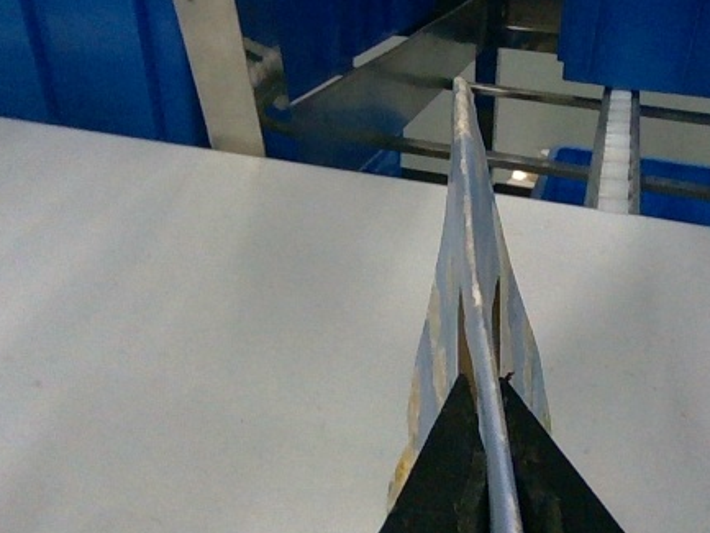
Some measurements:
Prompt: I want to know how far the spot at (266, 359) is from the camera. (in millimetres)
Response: 290

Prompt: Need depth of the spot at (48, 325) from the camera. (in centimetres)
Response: 32

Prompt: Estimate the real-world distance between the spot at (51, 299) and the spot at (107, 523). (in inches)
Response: 5

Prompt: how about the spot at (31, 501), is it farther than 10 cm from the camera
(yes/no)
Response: Yes

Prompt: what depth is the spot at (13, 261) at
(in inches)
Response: 14

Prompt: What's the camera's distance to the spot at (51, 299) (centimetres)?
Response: 33

